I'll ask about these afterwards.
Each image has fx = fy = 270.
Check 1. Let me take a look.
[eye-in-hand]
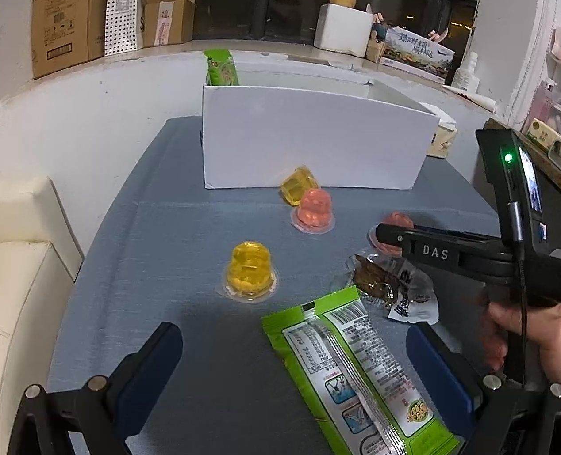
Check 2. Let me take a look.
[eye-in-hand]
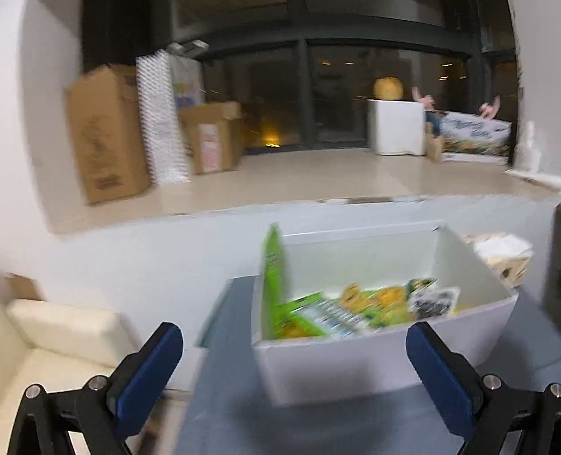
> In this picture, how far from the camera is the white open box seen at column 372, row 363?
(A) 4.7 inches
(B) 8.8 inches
B
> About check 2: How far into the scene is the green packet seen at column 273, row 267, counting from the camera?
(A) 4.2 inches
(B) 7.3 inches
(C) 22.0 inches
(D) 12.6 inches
D
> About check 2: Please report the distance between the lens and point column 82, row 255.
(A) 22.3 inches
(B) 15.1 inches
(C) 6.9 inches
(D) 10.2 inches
A
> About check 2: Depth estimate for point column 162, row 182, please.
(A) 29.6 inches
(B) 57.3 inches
A
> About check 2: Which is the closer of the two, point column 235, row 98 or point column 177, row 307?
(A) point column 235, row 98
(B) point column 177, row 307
B
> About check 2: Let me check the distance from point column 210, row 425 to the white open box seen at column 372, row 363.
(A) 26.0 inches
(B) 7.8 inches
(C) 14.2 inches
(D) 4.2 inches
B
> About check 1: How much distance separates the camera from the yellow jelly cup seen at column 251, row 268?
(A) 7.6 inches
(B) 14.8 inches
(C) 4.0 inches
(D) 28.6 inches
A
